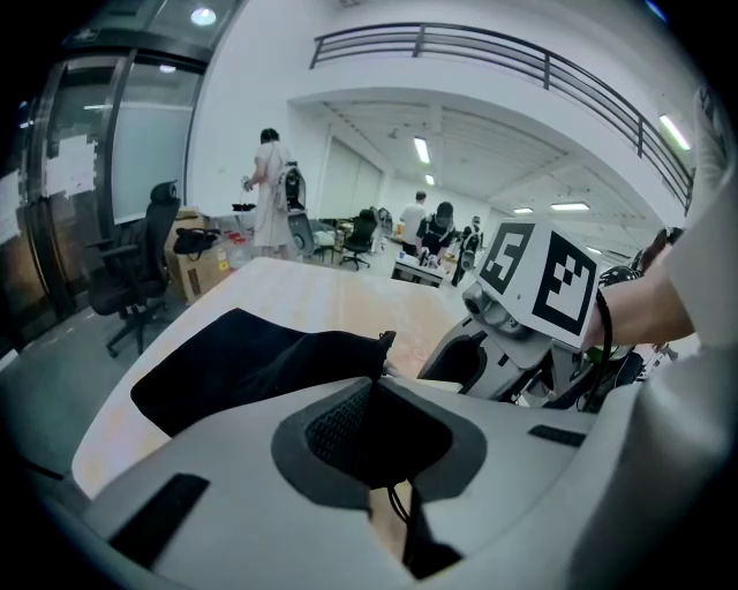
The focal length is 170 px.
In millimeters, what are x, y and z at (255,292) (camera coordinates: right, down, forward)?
(-281, 1, 375)

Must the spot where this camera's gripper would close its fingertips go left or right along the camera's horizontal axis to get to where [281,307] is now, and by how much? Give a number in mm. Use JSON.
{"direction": "left", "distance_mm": 205}

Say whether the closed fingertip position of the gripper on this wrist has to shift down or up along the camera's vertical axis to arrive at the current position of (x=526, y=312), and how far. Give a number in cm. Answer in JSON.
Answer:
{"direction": "up", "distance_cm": 4.2}

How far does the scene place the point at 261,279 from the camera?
42.9 cm

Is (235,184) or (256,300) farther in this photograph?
(235,184)

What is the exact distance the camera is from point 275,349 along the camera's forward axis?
24.8cm

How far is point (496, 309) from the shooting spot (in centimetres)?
11.9

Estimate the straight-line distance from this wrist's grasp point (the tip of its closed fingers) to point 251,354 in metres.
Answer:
0.229

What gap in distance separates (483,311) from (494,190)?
610.8 cm

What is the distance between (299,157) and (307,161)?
21.9cm

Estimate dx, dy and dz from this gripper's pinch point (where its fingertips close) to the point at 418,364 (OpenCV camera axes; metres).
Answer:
(0.077, 0.083, 0.195)

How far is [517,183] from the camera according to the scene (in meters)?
2.876

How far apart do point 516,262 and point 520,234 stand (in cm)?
2.0

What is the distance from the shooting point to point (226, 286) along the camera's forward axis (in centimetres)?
36.0

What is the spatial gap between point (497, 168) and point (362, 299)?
14.522 feet

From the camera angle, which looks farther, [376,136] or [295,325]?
[376,136]

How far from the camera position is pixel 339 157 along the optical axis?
3.272 meters

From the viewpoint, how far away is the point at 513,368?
91 mm

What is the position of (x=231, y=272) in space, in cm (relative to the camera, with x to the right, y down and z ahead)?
(-138.0, -18.9, 143.1)

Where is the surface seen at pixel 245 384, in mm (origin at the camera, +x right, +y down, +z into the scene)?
(-166, 121, 182)

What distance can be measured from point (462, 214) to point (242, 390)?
21.750 ft

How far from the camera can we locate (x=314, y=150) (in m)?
2.493

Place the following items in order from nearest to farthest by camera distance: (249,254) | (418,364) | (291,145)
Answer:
(418,364) → (249,254) → (291,145)

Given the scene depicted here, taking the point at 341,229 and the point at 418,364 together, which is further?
the point at 341,229

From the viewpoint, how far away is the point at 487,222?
5166mm

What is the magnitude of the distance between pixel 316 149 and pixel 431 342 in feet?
11.864

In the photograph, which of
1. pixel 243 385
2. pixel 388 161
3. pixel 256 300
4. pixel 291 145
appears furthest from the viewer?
pixel 388 161
